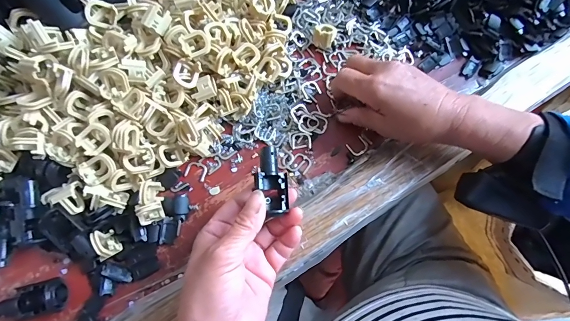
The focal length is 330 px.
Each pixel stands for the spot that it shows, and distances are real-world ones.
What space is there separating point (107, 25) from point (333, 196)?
25.0 cm

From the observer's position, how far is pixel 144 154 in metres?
0.295

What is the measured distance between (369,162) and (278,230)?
111 millimetres

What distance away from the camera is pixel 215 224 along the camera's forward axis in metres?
0.253

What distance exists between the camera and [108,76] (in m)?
0.286

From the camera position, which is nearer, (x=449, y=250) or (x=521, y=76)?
(x=521, y=76)

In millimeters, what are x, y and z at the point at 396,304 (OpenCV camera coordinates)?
(101, 129, 299)

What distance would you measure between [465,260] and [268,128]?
28.4cm

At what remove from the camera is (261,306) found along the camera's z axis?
0.787ft

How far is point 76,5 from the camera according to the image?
0.291 meters

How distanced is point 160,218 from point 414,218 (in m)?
0.307

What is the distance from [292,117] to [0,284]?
0.949 feet

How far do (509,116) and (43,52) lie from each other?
37.4cm

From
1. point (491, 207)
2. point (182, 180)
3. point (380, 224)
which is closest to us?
point (491, 207)

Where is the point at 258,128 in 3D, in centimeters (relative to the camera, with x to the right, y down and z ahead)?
(-2.5, -3.2, 32.8)

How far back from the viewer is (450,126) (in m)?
0.260

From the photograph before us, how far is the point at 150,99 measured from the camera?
294 mm

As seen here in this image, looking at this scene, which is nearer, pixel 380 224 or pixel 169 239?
pixel 169 239

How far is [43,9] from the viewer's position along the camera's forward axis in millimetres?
288

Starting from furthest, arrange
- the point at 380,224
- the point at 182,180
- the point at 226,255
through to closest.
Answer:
the point at 380,224 > the point at 182,180 > the point at 226,255

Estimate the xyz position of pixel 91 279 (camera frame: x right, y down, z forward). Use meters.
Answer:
(-0.165, 0.102, 0.289)

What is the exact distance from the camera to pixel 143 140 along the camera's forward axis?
30.5 cm

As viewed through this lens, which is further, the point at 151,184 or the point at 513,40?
the point at 513,40
